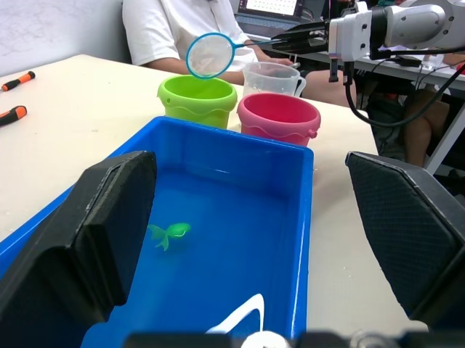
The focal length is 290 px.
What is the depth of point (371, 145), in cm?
47.6
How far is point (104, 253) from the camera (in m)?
0.062
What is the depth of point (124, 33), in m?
0.899
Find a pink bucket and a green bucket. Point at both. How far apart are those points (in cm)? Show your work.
Pink bucket: pixel (283, 109), depth ≈ 41.3 cm
Green bucket: pixel (205, 101), depth ≈ 37.1 cm
Offset in the image plane ≈ 10.9 cm
Depth offset = 41.3 − 37.1 = 4.2 cm
Total distance = √(offset in the image plane² + depth offset²) = √(10.9² + 4.2²) = 11.7 cm
